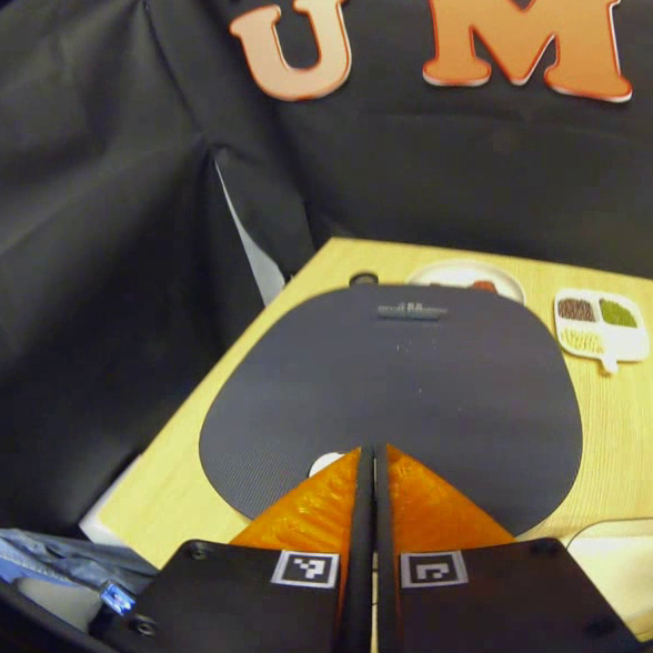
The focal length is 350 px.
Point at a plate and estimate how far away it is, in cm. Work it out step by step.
Position in the image: (454, 272)
Endpoints: (421, 268), (520, 285)
Apparent span = sqrt((520 - 421)**2 + (285 - 268)**2) = 100 px
Physical span ~ 18.2 cm
Depth = focal length * physical span / apparent span = 350 * 18.2 / 100 = 63.7 cm
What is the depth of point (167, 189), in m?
0.72
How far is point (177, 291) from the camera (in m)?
0.86
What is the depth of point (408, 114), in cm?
57.3
